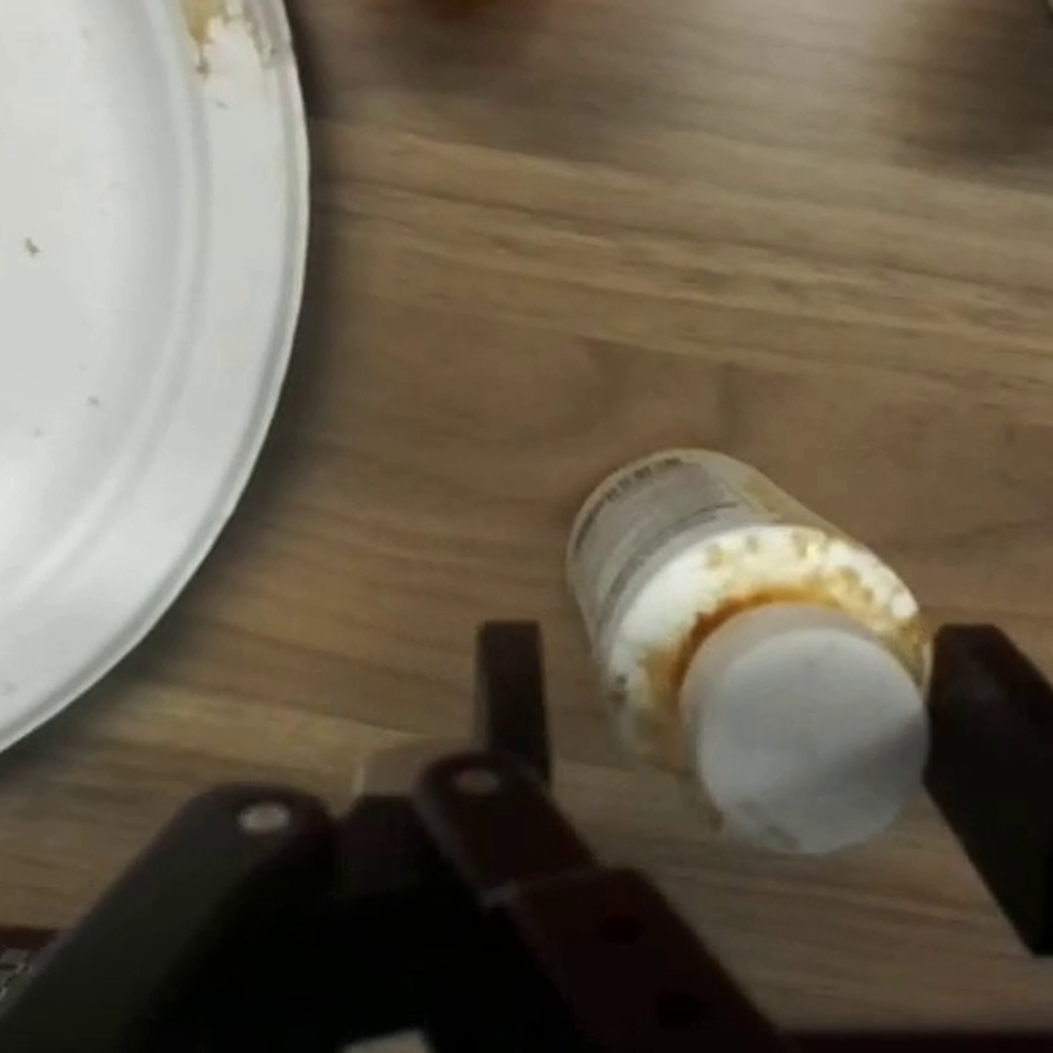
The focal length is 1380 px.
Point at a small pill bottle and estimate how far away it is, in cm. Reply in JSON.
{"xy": [757, 635], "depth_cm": 15.5}
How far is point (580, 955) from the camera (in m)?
0.09
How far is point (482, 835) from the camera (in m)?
0.12
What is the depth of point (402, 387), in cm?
24.3
